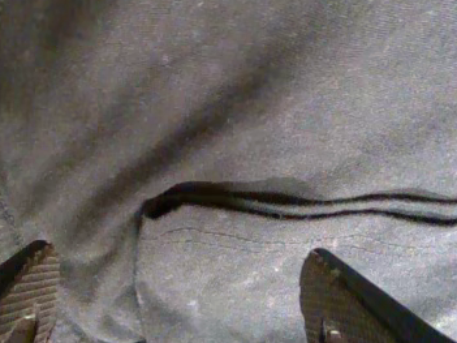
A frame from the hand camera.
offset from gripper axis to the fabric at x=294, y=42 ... Right 3.0 centimetres, then up 4.0 centimetres
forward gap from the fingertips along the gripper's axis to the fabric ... 3.7 centimetres
